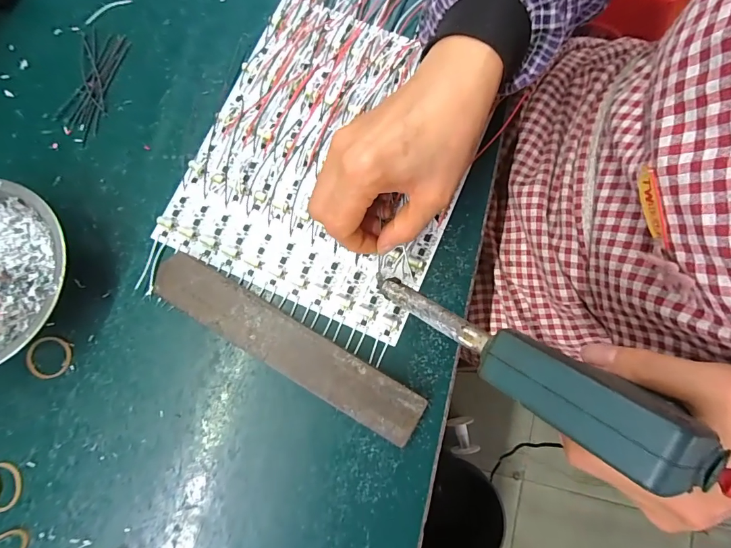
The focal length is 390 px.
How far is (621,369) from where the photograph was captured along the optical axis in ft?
0.66

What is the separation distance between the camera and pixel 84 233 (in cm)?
29.0

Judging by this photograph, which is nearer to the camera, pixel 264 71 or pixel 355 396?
pixel 355 396

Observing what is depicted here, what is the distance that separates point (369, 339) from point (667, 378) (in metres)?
0.17

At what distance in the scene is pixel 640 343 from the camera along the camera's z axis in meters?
0.26

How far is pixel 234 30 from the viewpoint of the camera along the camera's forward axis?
323mm

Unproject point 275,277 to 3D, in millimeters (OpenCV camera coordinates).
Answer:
(-65, 2, 280)

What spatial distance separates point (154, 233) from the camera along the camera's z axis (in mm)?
287

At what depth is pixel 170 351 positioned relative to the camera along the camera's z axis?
0.894 feet

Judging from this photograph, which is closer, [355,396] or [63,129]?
[355,396]

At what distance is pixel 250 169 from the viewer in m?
0.30

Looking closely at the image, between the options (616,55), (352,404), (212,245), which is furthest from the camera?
(616,55)

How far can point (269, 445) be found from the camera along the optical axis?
25.8 cm

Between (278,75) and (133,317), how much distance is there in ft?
0.70

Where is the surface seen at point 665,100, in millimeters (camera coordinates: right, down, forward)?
(152, -88, 196)

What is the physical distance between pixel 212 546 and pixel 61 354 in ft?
0.55

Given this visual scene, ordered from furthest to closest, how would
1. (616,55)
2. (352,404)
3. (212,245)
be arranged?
(616,55), (212,245), (352,404)

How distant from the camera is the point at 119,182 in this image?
0.30 m

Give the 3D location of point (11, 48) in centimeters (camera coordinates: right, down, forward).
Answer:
(-29.2, -18.6, 31.9)

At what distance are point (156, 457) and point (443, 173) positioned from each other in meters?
0.26

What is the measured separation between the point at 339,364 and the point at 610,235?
8.10 inches

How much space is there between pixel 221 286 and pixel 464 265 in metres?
0.17

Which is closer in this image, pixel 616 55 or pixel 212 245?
pixel 212 245
